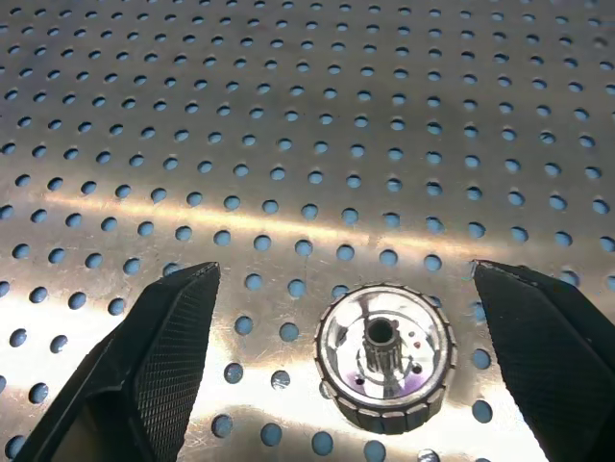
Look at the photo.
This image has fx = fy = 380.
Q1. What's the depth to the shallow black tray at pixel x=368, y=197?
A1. There isn't a shallow black tray in this view.

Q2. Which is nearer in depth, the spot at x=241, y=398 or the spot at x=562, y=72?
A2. the spot at x=241, y=398

